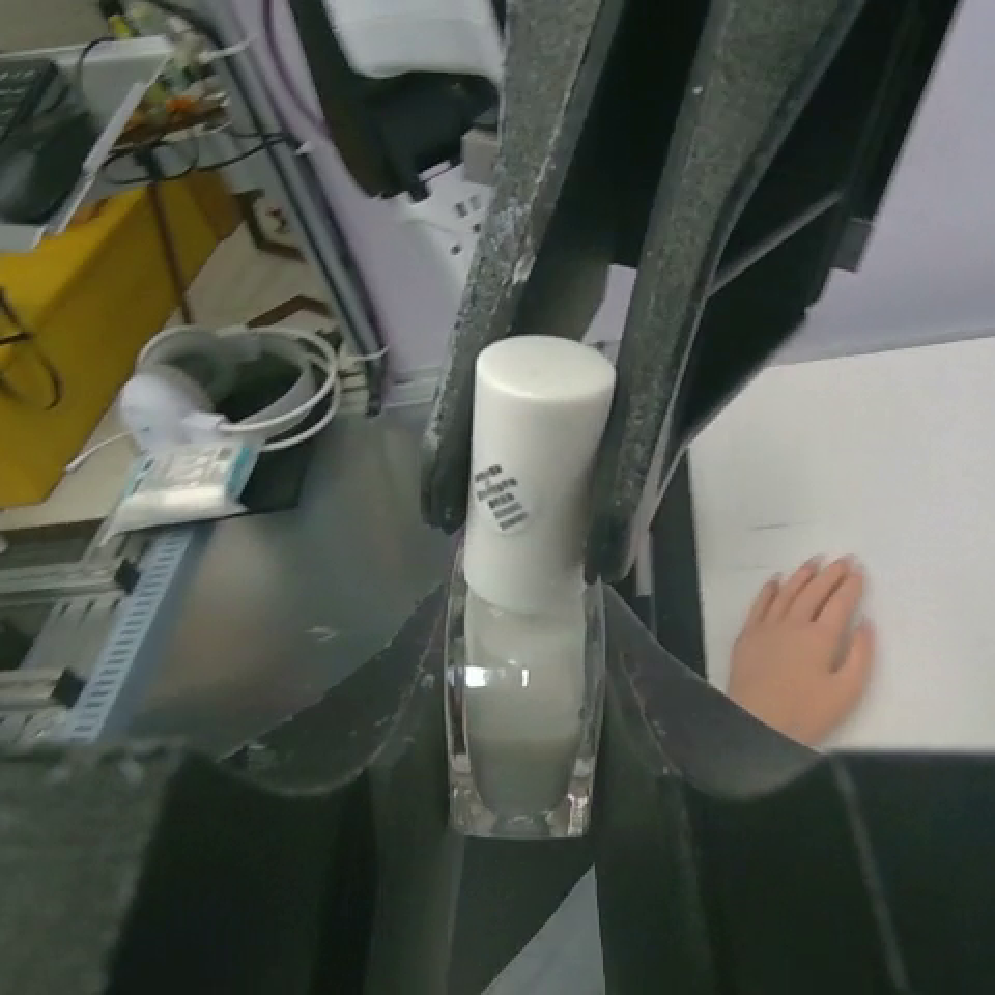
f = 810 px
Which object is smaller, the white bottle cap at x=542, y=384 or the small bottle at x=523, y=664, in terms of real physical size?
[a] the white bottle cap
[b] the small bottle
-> a
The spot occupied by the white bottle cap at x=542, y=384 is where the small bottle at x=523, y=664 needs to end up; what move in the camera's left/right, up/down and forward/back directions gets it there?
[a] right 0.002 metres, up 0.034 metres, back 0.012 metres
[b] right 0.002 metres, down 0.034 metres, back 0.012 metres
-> a
